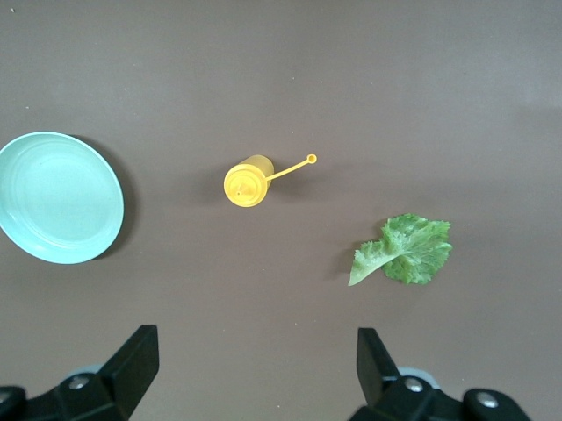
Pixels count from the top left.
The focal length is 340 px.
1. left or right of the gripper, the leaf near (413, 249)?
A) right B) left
A)
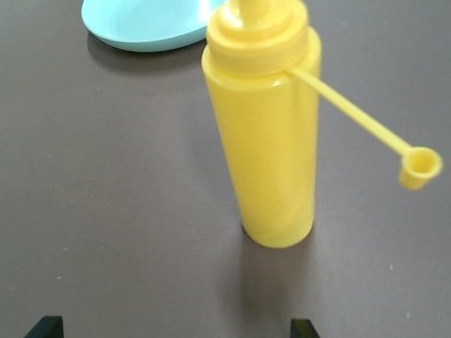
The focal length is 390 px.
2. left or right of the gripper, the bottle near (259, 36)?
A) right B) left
A)
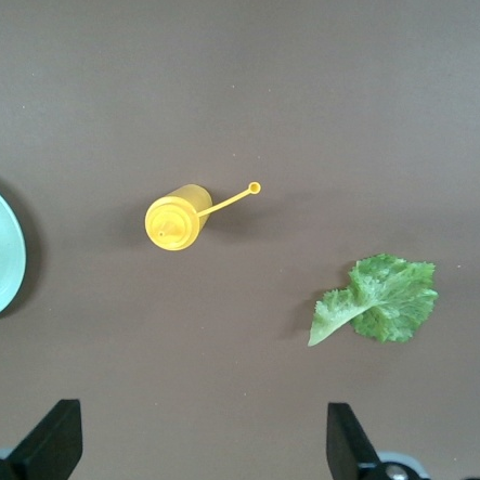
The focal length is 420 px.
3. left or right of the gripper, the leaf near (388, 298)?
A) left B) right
B)
